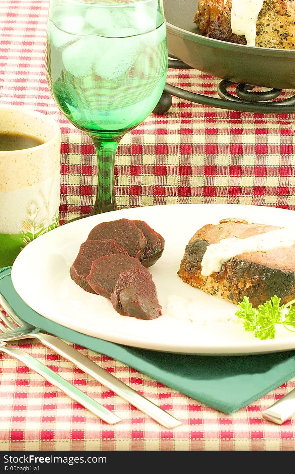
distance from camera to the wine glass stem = 31.6 in
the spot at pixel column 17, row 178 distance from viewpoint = 28.8 in
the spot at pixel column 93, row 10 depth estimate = 28.0 in
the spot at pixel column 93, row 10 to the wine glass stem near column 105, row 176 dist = 5.9 in
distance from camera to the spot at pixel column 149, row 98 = 29.5 in
